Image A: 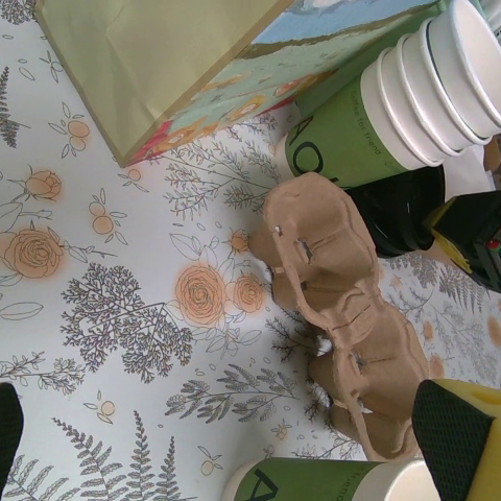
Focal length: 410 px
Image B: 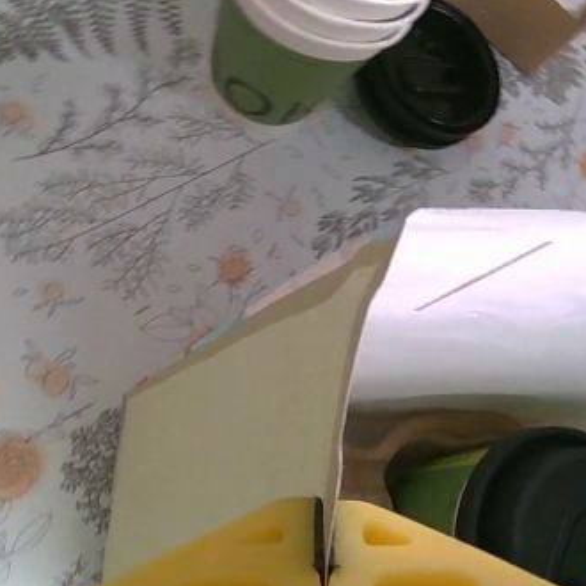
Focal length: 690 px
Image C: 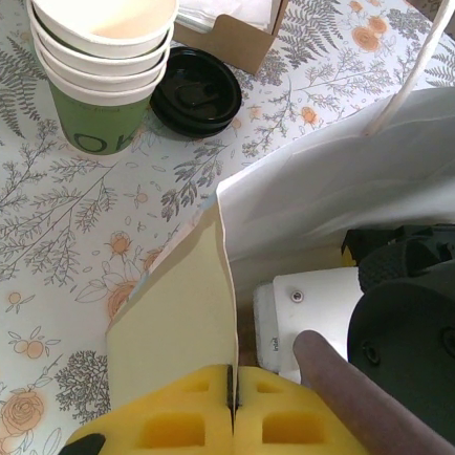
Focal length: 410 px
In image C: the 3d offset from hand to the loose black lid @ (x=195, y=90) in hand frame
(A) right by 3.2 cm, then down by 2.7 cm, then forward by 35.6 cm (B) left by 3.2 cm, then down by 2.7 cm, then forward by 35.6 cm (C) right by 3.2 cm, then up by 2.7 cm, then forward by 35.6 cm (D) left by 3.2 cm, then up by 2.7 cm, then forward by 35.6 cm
(D)
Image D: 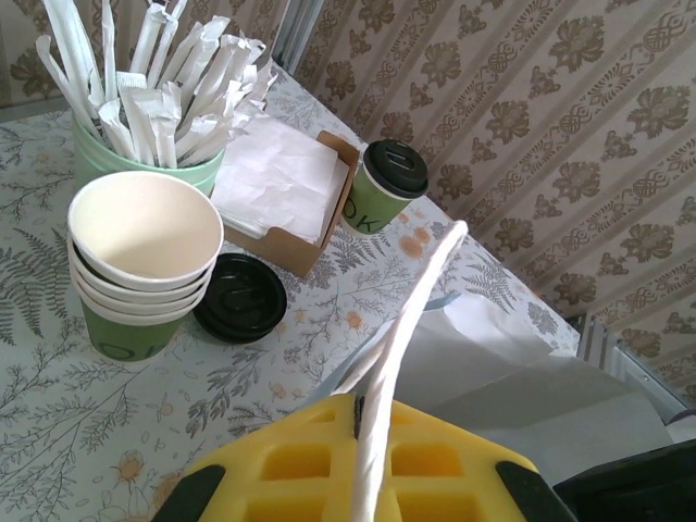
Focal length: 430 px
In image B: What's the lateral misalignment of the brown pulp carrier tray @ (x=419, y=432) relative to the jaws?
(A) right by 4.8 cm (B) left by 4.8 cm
(A)
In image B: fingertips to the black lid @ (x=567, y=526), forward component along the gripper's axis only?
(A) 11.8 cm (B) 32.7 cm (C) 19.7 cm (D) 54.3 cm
(A)
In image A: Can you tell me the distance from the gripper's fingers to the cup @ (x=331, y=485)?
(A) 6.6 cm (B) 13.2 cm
(B)
